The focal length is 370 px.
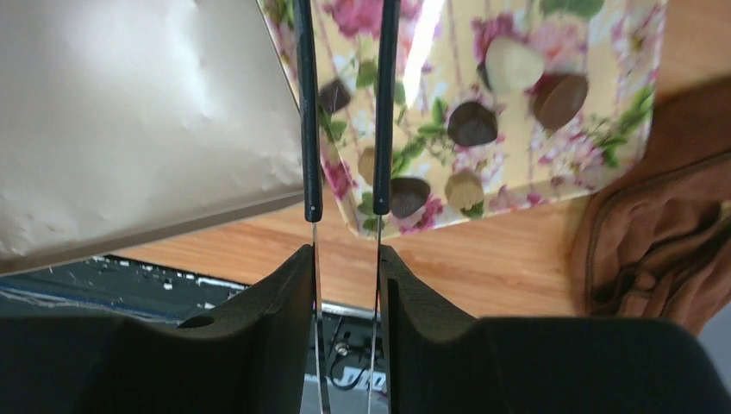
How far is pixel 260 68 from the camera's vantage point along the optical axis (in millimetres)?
235

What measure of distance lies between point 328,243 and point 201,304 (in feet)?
0.489

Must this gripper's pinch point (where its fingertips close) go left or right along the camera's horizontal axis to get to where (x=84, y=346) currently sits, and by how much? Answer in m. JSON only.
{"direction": "left", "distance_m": 0.018}

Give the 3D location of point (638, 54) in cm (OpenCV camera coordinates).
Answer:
(16.7, -9.1, 22.2)

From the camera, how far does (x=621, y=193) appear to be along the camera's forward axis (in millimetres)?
239

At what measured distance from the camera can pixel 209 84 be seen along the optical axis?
240 mm

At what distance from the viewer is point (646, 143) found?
0.798 feet

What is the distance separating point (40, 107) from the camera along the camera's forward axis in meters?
0.251

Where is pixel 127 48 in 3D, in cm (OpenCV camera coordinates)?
(-14.7, -9.7, 22.9)

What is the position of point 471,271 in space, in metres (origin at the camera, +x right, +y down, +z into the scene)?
(0.098, 0.059, 0.332)

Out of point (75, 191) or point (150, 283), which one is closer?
point (75, 191)

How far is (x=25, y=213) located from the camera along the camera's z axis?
0.300m

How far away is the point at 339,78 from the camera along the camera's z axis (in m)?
0.237

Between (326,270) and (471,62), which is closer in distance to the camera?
(471,62)

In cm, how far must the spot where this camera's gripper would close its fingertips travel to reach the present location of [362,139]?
12.9

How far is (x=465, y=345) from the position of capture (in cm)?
3.9

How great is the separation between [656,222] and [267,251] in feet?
1.027

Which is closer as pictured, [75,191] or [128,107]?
[128,107]

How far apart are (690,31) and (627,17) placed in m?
0.043

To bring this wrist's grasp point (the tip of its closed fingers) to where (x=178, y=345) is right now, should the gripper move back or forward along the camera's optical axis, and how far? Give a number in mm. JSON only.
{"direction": "back", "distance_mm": 107}

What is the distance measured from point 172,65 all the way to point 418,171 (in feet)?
0.585

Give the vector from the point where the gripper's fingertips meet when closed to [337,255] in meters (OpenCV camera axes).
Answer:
(-0.015, 0.025, 0.175)

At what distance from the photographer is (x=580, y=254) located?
0.290 m

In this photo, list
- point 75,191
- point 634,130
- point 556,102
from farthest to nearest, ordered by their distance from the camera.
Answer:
point 75,191, point 634,130, point 556,102

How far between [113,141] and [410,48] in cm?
21.7

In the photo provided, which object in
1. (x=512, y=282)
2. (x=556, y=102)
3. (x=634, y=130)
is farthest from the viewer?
(x=512, y=282)

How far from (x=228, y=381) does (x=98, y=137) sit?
0.913ft
